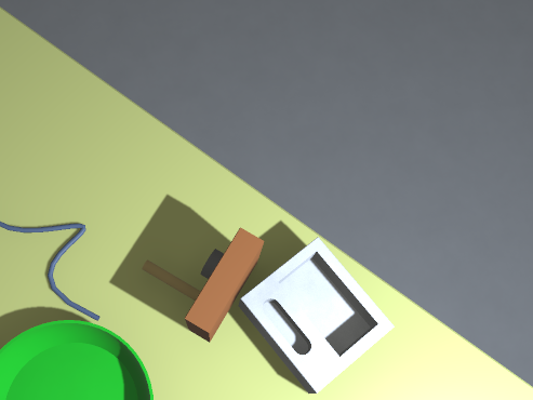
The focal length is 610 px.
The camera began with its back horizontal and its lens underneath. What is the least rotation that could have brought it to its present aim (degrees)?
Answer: 19
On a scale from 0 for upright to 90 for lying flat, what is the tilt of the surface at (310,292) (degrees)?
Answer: 90
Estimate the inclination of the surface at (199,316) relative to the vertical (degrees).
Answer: 90
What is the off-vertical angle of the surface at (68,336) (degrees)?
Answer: 29
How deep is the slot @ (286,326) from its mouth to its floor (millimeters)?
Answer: 17
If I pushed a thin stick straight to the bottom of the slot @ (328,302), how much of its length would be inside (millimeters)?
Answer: 26
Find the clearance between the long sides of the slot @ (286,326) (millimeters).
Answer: 15
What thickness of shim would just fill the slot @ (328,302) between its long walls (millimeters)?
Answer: 44
